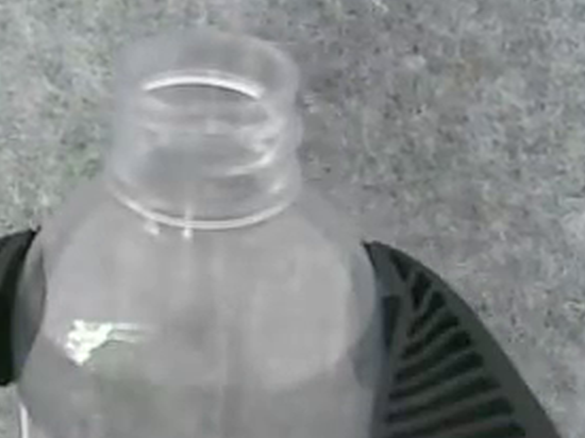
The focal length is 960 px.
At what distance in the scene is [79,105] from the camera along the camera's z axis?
22.4 cm

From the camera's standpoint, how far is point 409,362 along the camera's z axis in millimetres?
111

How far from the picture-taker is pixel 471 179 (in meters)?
0.232

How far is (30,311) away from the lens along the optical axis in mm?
119

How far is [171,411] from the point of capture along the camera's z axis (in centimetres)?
11.5

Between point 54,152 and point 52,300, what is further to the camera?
point 54,152

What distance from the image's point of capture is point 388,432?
10.3 cm

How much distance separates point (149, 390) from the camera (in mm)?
115

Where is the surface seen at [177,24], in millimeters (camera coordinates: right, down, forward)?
(-28, -47, 228)

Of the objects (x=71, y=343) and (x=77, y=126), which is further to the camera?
(x=77, y=126)

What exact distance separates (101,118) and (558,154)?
0.109 meters

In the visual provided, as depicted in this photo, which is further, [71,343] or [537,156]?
[537,156]

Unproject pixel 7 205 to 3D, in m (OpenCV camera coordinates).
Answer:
(-0.066, -0.003, 0.219)

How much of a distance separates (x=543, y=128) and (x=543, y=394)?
0.061 m

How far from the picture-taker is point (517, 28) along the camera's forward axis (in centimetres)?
23.7

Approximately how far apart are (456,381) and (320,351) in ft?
0.056

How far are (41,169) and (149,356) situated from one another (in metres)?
0.118

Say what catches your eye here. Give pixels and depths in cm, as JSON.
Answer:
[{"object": "open-necked bottle", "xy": [194, 400], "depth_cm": 11.5}]
